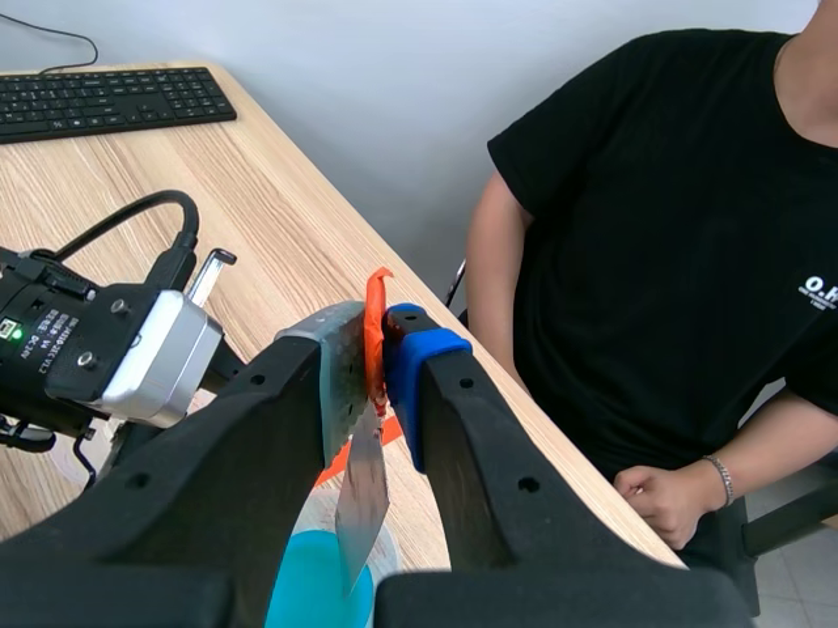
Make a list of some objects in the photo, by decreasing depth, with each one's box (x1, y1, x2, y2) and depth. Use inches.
black keyboard: [0, 68, 237, 144]; 23.1 in
black t-shirt: [490, 30, 838, 478]; 22.8 in
cyan cup: [264, 530, 373, 628]; 13.7 in

